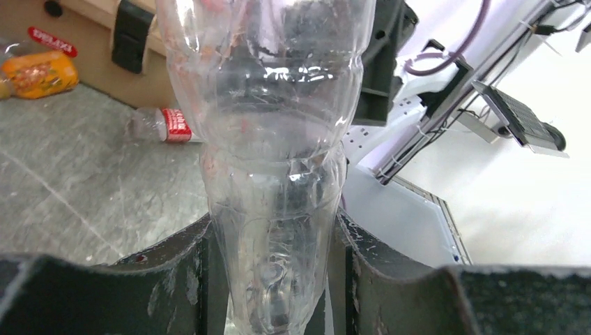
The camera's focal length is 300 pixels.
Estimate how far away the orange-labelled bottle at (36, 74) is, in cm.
46.4
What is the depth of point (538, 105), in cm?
87.8
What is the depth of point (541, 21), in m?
0.60
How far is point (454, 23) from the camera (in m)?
0.69
